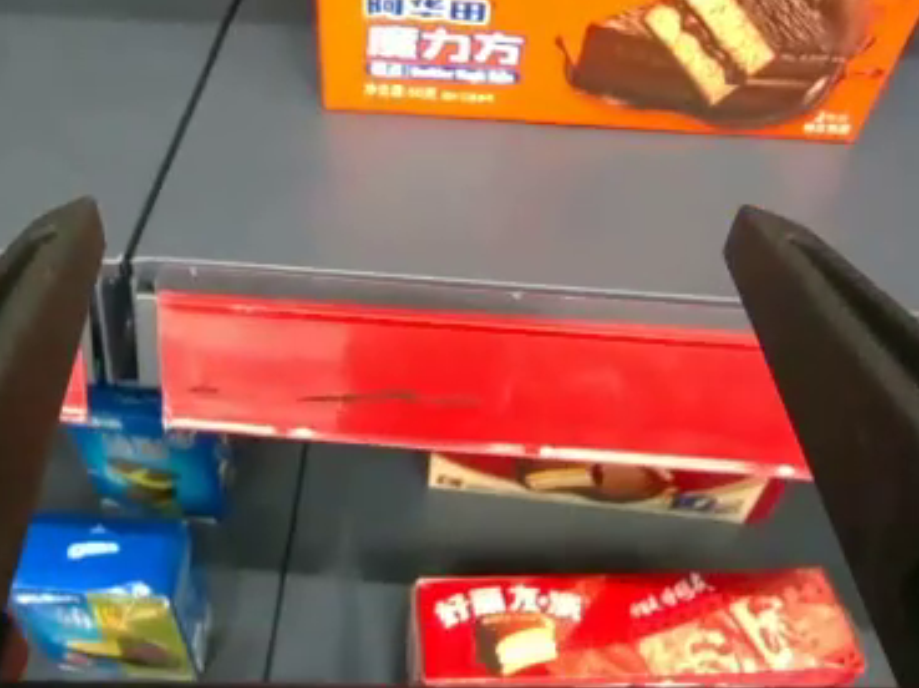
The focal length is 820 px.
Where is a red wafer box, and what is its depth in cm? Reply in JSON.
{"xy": [673, 629], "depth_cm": 46.4}
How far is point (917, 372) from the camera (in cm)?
8.9
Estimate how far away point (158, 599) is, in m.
0.47
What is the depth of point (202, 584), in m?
0.56
